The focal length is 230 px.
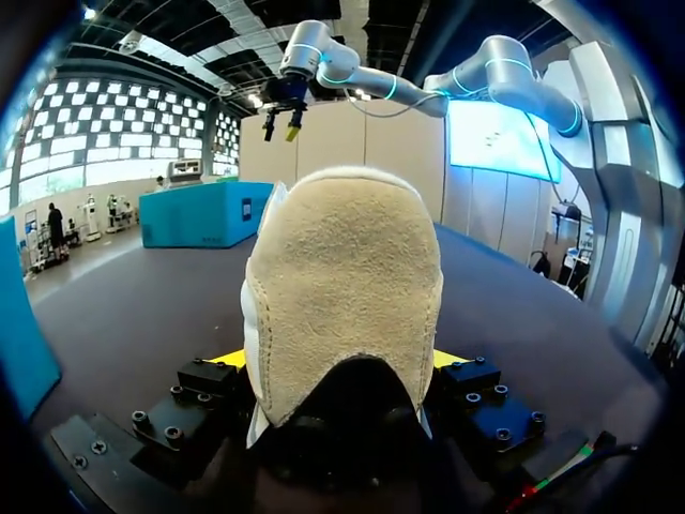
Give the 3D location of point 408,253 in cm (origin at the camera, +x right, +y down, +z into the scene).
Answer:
(1.9, -0.2, 6.0)

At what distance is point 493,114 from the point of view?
128.4 cm

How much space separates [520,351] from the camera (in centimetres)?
14.3

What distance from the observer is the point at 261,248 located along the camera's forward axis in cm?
6.0

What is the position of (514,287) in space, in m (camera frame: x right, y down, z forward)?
(0.270, 0.039, 0.274)

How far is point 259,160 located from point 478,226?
8.660 ft

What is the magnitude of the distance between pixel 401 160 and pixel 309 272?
2288 millimetres

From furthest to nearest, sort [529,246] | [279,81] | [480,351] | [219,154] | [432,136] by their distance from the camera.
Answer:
[219,154] → [529,246] → [432,136] → [279,81] → [480,351]

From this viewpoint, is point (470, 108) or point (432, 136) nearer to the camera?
point (470, 108)

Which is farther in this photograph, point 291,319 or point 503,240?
point 503,240

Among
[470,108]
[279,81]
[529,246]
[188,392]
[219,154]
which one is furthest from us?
[219,154]

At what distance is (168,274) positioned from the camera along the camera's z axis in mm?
286

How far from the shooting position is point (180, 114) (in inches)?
177.34

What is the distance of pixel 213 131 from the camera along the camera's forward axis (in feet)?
18.002

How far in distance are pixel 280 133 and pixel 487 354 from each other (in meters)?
2.763

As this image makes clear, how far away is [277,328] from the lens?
0.058 metres

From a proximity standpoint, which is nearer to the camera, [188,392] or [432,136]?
[188,392]

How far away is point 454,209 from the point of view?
204.0 centimetres

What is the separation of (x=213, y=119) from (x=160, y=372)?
8.037 meters

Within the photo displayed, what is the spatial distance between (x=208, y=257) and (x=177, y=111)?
7.717m

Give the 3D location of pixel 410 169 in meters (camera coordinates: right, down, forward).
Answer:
(0.689, -0.912, 2.025)

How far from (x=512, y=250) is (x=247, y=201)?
2737 mm

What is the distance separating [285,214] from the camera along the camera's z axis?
5.9 centimetres
